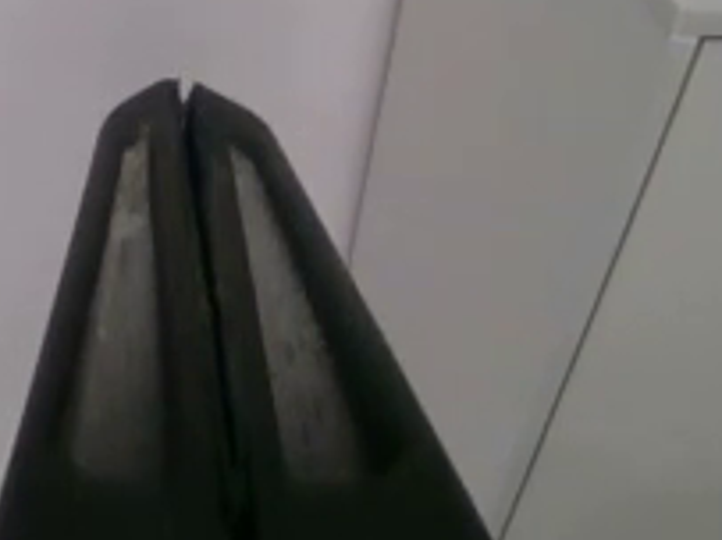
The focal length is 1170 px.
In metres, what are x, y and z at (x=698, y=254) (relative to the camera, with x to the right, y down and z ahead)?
(0.102, -0.006, 0.401)

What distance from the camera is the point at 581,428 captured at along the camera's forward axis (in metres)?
0.459

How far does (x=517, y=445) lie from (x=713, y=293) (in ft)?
0.341

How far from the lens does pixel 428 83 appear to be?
1.881ft

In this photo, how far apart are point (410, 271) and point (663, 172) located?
247mm

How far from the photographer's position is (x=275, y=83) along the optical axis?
2.109ft

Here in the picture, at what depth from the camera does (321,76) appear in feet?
2.118

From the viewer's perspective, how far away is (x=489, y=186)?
501 millimetres

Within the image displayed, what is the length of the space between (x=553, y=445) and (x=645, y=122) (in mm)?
145

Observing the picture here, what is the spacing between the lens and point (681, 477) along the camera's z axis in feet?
1.634

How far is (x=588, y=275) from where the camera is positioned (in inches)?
16.34

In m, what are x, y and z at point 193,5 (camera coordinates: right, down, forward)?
(-0.086, -0.138, 0.597)

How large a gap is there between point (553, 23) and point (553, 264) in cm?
8.6

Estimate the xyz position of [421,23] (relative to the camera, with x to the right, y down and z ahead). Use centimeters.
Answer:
(2.7, -12.1, 58.2)

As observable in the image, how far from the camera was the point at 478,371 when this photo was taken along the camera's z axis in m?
0.524

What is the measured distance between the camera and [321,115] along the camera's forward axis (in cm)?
66.6
